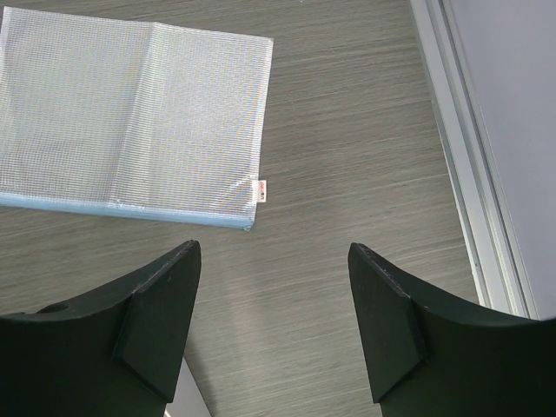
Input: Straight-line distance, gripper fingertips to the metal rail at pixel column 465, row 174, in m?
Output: I estimate 0.372 meters.
